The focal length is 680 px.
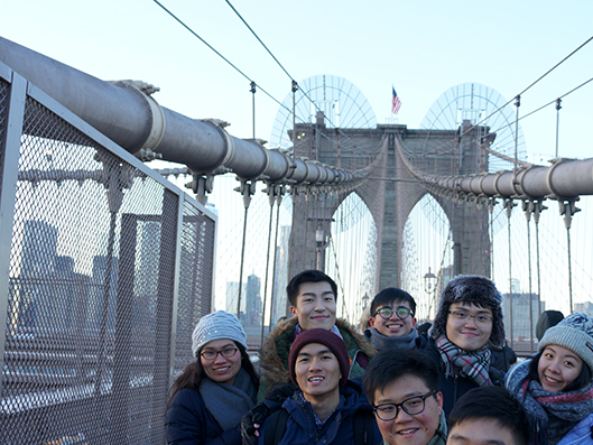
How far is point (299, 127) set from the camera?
772 inches

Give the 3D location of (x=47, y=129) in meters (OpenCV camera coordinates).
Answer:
(-0.79, -0.30, 2.24)

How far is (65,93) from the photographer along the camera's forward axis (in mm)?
3084

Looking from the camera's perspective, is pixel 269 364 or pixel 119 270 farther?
pixel 119 270

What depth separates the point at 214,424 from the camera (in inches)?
93.6

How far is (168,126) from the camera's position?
178 inches

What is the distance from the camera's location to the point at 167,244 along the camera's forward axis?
149 inches

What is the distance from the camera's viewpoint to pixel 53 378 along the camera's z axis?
2372 millimetres

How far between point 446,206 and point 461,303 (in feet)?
64.6

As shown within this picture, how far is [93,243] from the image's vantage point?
2.71 meters

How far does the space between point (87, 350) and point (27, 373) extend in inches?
21.6

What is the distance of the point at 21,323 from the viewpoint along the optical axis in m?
2.10

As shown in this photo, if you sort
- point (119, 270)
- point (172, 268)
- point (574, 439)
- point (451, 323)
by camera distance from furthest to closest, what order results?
point (172, 268)
point (119, 270)
point (451, 323)
point (574, 439)

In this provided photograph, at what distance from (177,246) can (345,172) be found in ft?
35.6

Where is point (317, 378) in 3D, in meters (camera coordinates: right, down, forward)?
(0.06, 0.47, 2.03)

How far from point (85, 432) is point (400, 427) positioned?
56.0 inches

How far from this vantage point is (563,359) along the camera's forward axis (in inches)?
79.9

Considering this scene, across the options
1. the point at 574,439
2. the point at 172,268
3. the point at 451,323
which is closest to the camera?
the point at 574,439

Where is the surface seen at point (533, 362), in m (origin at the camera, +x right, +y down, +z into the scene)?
(0.79, 0.47, 2.20)

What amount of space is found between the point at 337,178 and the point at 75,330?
10500mm

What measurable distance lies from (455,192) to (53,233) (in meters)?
13.6

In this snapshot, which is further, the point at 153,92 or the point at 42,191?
the point at 153,92

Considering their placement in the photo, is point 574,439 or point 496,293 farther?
point 496,293
